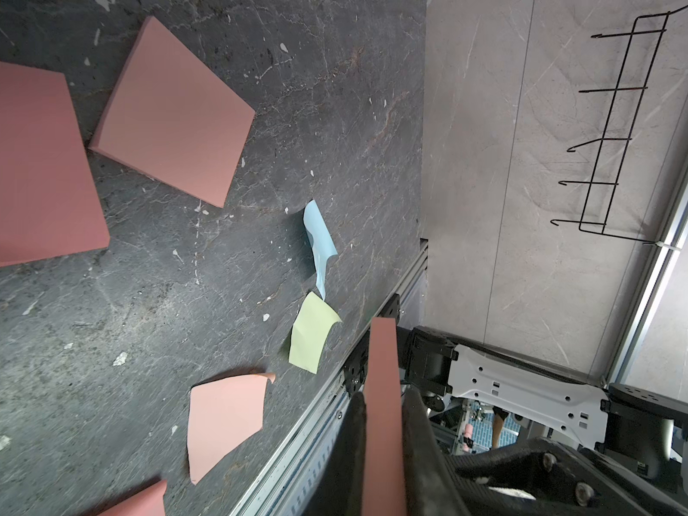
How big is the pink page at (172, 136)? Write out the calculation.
Real span ~ 7.6 cm
Endpoints: (154, 178), (205, 65)
Apparent span = sqrt((205 - 154)**2 + (178 - 65)**2) = 124 px
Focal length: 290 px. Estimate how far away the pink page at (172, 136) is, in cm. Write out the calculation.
Distance = focal length * real span / apparent span = 290 * 7.6 / 124 = 17.8 cm
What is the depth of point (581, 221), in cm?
59.8
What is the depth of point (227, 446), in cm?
25.2
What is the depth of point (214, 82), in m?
0.194
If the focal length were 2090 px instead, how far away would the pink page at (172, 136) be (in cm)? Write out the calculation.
Distance = focal length * real span / apparent span = 2090 * 7.6 / 124 = 128.1 cm
